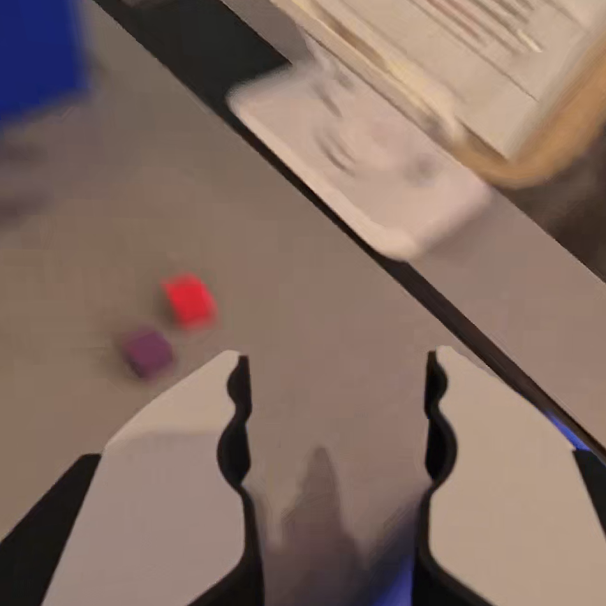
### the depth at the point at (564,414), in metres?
0.403

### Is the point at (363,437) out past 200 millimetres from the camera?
Yes.

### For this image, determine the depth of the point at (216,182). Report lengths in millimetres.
477

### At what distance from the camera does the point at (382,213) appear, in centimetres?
48.9

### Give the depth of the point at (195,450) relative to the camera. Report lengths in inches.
3.6

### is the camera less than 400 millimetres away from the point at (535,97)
Yes.

